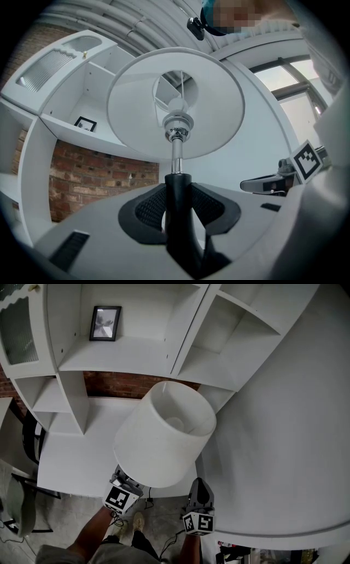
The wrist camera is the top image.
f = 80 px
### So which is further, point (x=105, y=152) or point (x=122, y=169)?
Point (x=122, y=169)

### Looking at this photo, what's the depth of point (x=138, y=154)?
15.4 inches

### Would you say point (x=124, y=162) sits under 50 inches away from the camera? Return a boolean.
True

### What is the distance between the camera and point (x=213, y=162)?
27.0 inches

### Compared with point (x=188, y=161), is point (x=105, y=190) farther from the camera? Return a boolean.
False

